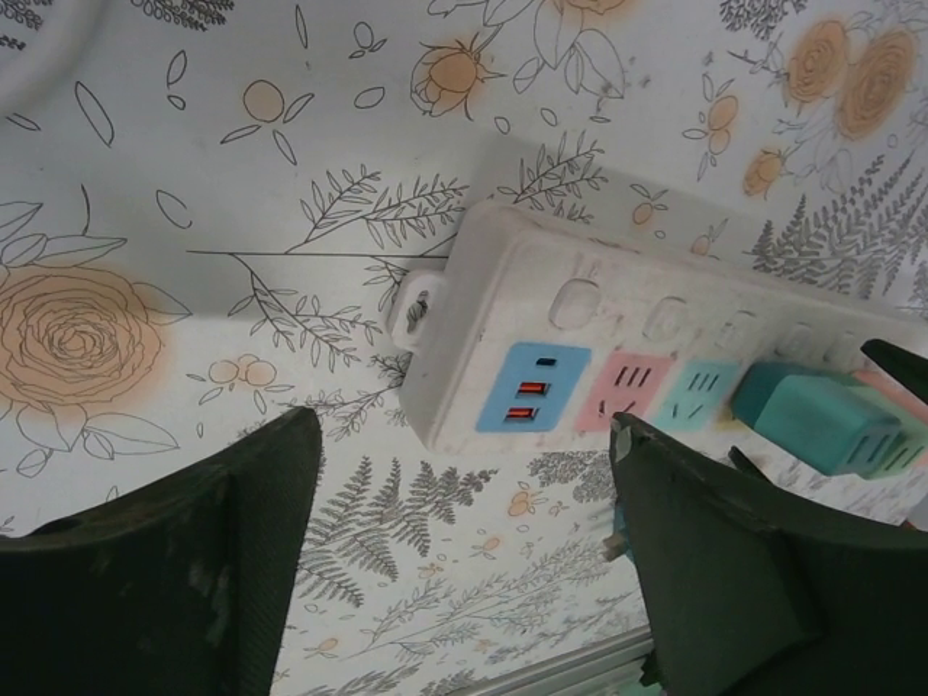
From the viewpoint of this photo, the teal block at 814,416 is 21.0 cm away.
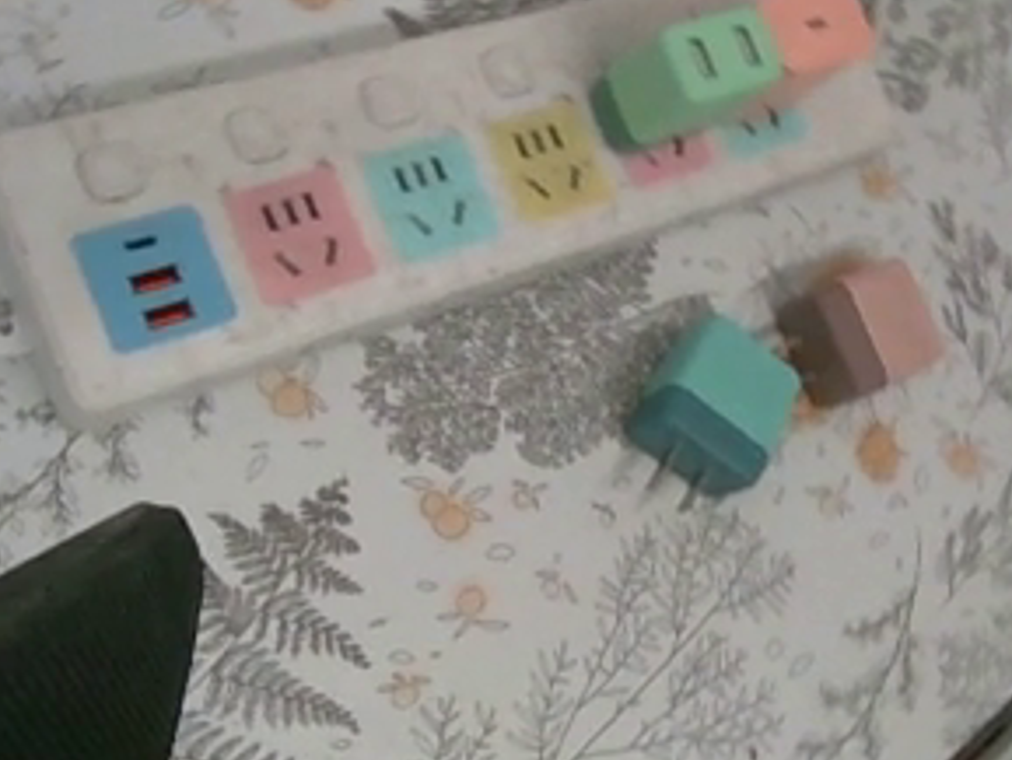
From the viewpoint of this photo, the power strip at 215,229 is 37.2 cm away.
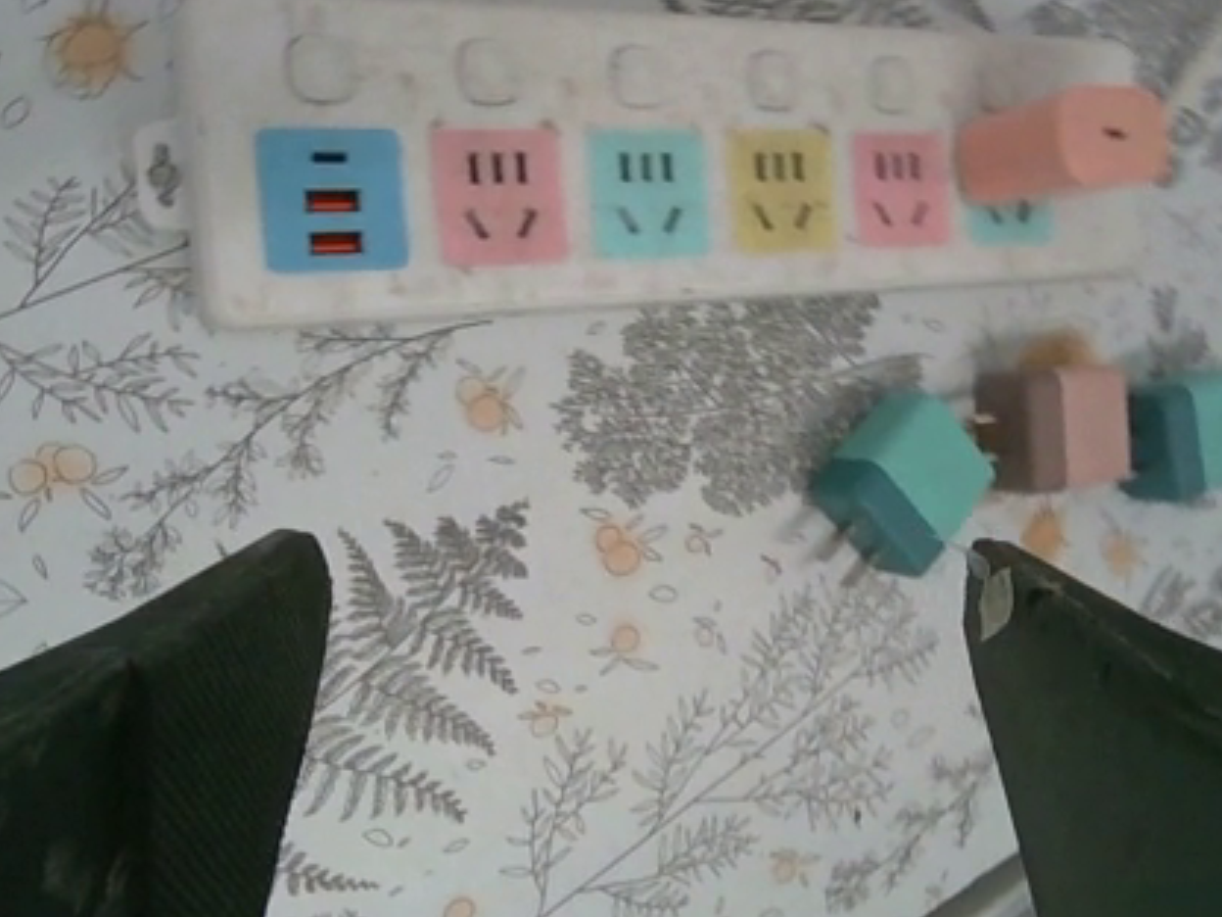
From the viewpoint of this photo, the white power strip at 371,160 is 27.8 cm away.
